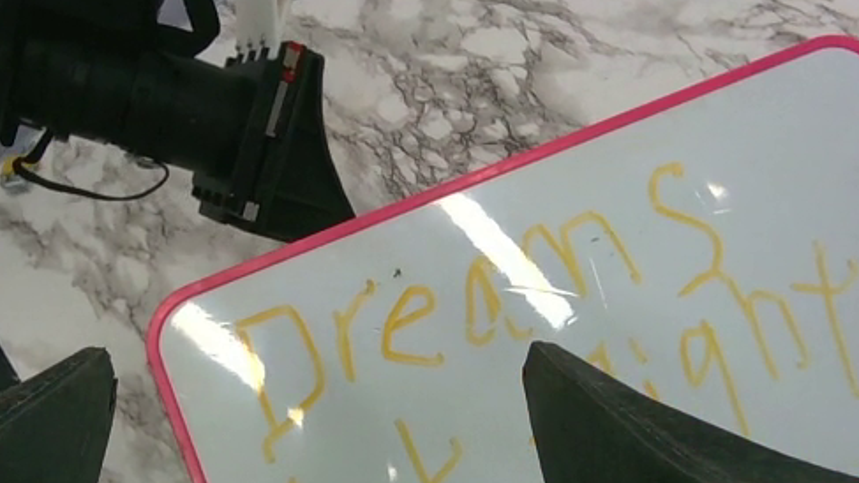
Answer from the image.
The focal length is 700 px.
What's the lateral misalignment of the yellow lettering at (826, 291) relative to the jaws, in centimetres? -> 21.1 cm right
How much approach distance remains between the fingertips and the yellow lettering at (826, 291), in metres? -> 0.099 m
